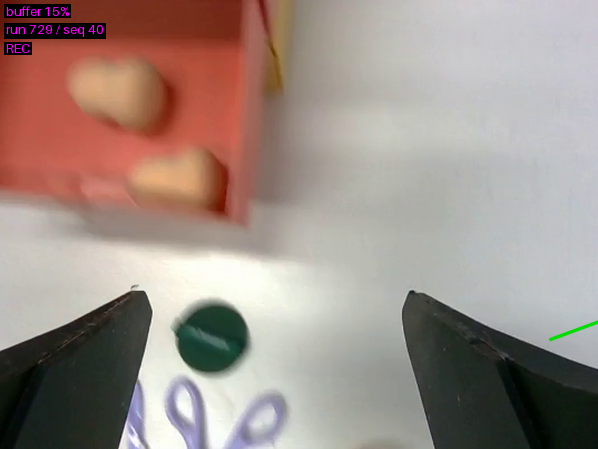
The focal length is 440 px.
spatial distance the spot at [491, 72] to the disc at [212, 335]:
283 mm
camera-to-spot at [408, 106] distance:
336 mm
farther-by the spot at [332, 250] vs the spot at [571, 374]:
243 mm
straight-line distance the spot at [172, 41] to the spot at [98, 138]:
75 mm
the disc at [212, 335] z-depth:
312 mm
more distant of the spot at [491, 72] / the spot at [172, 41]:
the spot at [491, 72]
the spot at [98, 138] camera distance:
265 mm
